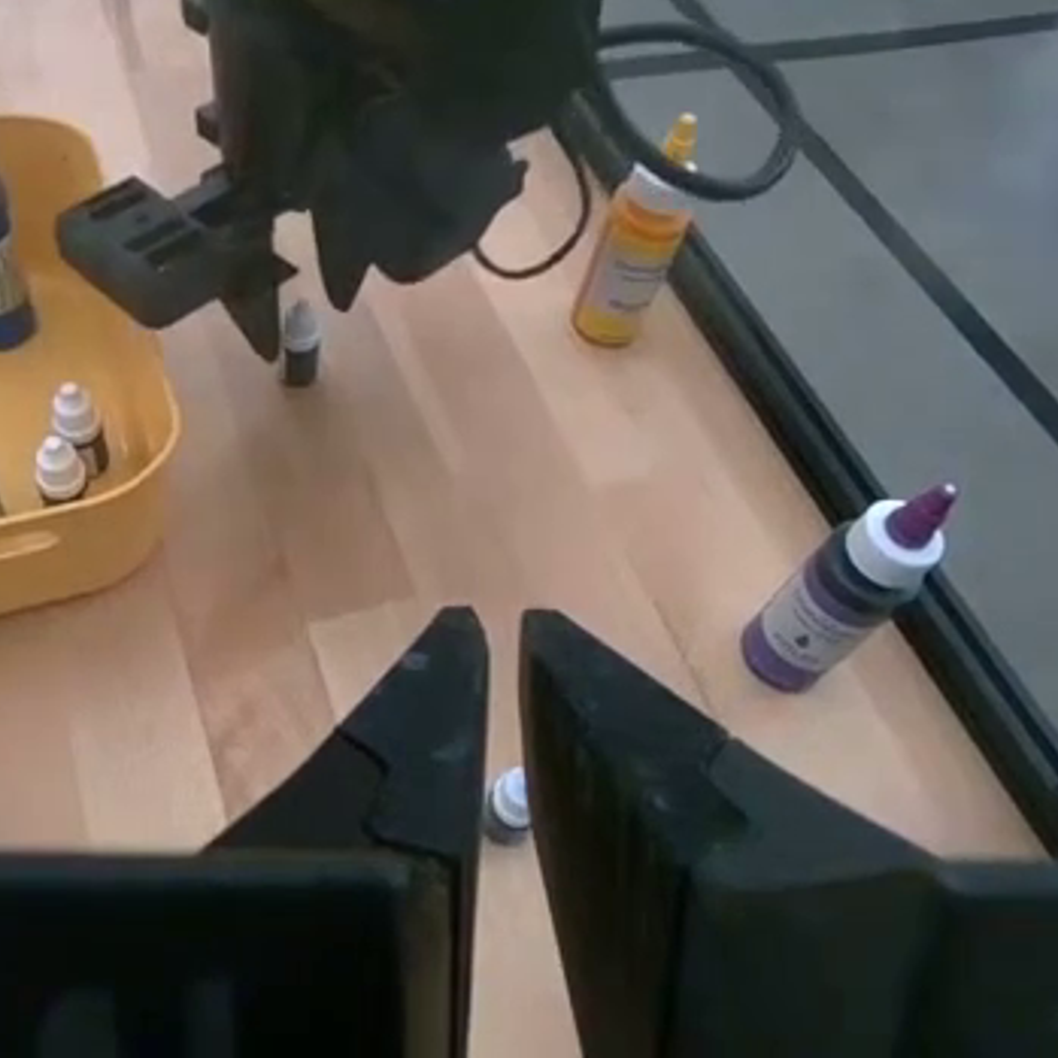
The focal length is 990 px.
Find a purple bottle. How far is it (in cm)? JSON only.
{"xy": [862, 577], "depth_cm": 33.1}
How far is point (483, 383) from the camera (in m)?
0.47
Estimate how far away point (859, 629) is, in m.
0.35
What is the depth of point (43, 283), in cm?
45.6
